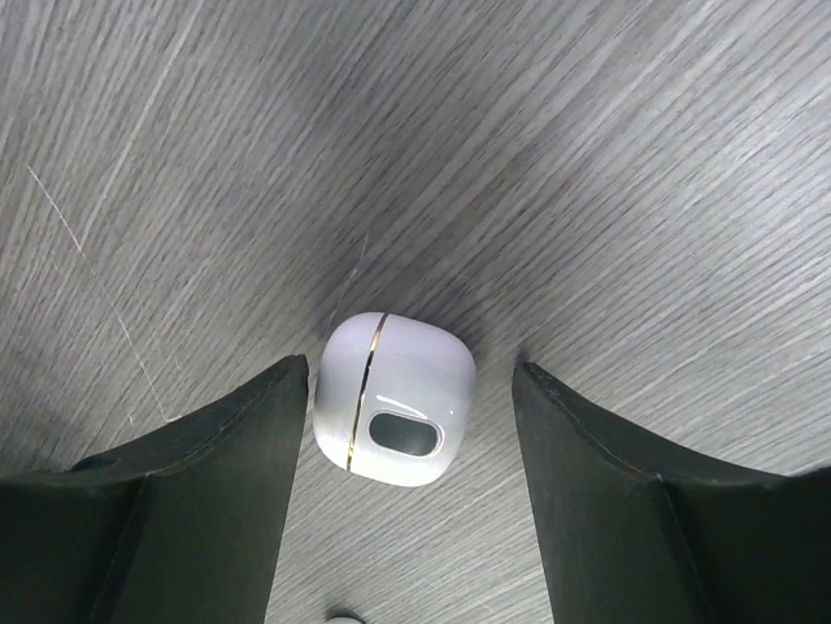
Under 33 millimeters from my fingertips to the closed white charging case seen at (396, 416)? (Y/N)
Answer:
Y
